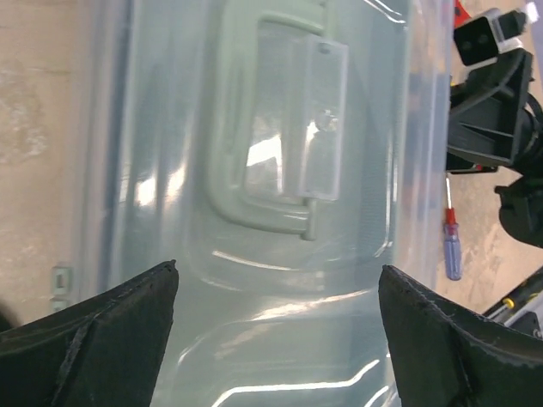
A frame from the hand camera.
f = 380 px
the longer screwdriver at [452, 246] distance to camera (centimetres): 52.1
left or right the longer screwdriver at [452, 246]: right
